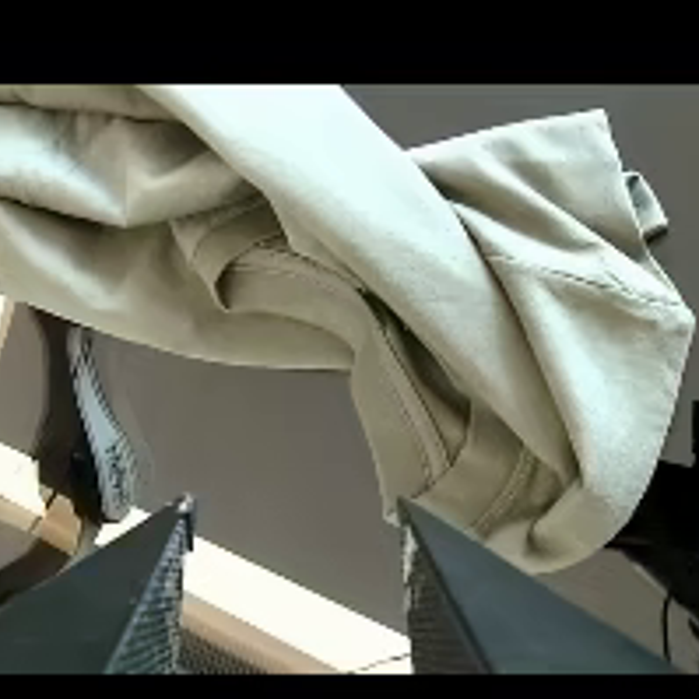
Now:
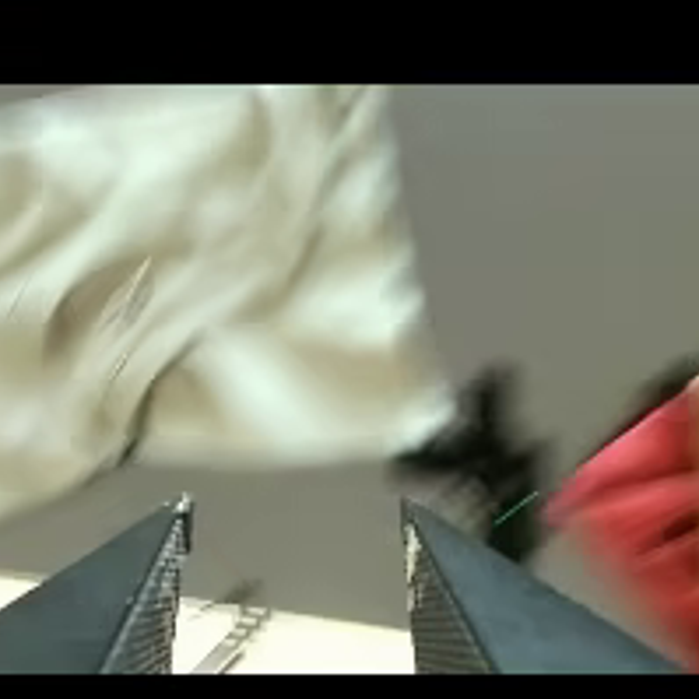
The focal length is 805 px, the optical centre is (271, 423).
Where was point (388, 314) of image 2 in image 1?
out of view
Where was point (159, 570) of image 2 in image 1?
on the gripper
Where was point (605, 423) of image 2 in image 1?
out of view
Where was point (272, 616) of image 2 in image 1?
out of view
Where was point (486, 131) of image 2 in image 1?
out of view
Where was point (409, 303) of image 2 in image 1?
out of view
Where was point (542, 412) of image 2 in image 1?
out of view
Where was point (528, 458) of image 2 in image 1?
out of view
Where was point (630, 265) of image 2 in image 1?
out of view
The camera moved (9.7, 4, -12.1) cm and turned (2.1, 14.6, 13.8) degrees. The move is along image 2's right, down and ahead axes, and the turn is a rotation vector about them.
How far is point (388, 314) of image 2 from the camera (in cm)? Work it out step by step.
Same point in image 1: out of view, so can't triangulate
Depth by eye ~ 44.4 cm
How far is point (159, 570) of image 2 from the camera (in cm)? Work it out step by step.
Same point in image 1: it moves with the camera, so can't triangulate
Depth by eye ~ 14.0 cm
